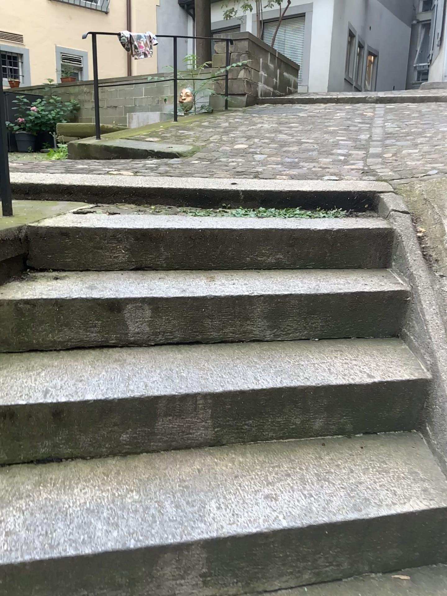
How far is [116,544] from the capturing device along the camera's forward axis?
3.44ft

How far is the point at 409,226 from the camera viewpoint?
6.90ft

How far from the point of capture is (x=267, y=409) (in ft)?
4.66

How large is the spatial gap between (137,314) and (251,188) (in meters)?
1.22

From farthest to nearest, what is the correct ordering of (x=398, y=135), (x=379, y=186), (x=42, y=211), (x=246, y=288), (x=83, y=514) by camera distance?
(x=398, y=135) → (x=379, y=186) → (x=42, y=211) → (x=246, y=288) → (x=83, y=514)

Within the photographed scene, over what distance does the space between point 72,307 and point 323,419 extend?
0.85 meters

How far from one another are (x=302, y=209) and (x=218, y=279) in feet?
2.36

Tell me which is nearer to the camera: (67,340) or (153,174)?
(67,340)

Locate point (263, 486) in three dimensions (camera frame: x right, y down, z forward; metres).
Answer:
(0.10, 0.49, 1.24)

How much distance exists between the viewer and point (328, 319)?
5.75 feet

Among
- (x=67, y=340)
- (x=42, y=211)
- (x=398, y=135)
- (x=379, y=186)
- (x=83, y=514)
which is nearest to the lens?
(x=83, y=514)

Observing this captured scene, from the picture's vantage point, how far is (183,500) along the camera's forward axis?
3.87 ft

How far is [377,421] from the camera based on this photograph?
4.94 ft

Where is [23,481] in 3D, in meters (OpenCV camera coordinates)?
(-0.49, 0.47, 1.23)

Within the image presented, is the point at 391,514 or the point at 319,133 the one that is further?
the point at 319,133

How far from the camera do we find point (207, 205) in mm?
2418

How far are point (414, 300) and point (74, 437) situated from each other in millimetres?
1196

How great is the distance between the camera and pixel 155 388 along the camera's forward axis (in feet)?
4.49

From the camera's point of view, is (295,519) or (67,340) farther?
(67,340)

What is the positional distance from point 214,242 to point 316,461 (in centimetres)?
92

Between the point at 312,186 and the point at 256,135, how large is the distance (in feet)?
5.61

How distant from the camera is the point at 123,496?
119 centimetres

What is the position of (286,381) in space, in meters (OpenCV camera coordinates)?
(0.18, 0.26, 1.44)
